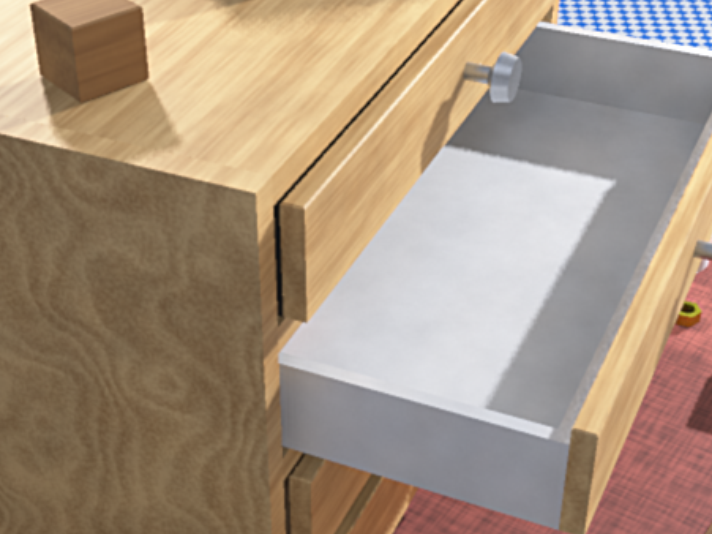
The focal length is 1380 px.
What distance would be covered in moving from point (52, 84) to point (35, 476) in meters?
0.222

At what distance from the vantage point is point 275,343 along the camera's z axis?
2.079ft

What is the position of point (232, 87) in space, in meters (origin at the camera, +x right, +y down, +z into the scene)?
(-0.058, -0.085, 0.654)

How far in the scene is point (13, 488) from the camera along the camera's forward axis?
0.760m

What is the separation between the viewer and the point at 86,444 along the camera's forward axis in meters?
0.712

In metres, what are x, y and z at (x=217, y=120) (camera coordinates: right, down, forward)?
(-0.063, -0.066, 0.627)

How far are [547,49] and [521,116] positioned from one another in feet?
0.166

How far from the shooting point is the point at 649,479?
3.033ft

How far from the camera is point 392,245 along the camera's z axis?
0.830m

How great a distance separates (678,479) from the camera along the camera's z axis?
0.925 metres

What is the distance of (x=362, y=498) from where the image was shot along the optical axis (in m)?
0.795

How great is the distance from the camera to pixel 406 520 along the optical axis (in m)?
0.891

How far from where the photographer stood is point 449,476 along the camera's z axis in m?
0.651

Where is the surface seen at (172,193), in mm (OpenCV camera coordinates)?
(-79, -32, 594)
